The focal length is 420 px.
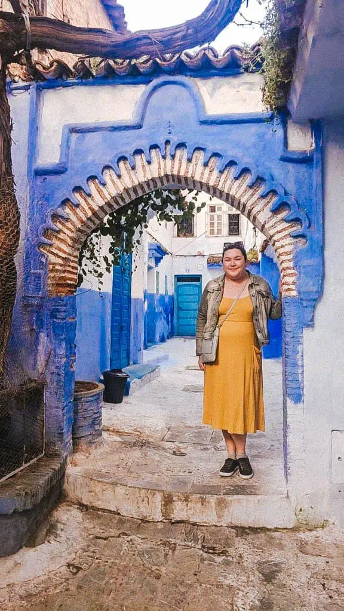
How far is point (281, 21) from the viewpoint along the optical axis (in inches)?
109

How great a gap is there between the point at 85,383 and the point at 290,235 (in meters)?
2.84

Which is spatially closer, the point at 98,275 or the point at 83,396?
the point at 83,396

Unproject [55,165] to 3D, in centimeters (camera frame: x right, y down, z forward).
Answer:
(-112, -134, 405)

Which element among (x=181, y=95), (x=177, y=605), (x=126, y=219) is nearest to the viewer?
(x=177, y=605)

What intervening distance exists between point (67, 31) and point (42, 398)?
124 inches

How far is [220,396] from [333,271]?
1.43 meters

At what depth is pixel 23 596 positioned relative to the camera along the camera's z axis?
2.64 meters

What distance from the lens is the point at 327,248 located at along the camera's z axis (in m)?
3.56

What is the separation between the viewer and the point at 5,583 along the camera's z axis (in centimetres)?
277

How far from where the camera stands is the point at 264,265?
11.3 metres

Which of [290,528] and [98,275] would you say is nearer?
[290,528]

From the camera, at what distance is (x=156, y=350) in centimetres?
1305

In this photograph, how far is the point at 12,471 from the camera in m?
3.51

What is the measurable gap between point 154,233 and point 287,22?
11787mm

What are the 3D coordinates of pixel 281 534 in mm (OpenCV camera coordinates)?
(868, 1819, 3355)

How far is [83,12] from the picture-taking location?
7.36 m

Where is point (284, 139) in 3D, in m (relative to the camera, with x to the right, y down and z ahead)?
(0.98, -1.45, 3.69)

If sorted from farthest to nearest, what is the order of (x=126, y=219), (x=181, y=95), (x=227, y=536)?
(x=126, y=219) → (x=181, y=95) → (x=227, y=536)

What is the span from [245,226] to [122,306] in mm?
10924

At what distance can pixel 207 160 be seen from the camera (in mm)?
3807

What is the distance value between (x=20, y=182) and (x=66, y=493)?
3013mm

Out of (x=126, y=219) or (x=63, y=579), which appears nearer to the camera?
(x=63, y=579)
